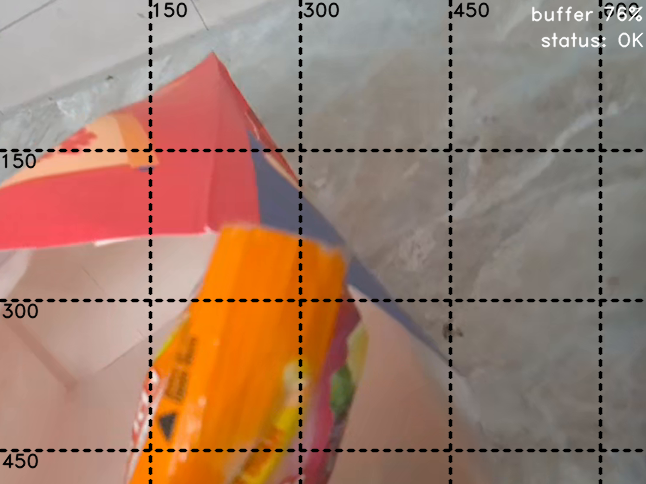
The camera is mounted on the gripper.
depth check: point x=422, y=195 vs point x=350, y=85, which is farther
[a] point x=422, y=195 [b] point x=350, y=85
b
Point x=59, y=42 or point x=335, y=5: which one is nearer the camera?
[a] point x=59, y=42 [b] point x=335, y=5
b
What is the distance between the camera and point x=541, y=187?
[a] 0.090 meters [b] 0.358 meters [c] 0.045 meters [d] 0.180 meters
b
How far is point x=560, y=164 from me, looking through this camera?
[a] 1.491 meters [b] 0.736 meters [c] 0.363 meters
c
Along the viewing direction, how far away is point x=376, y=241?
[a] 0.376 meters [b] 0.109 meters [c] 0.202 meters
a
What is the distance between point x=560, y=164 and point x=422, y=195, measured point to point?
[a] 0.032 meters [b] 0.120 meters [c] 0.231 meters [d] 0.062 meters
d
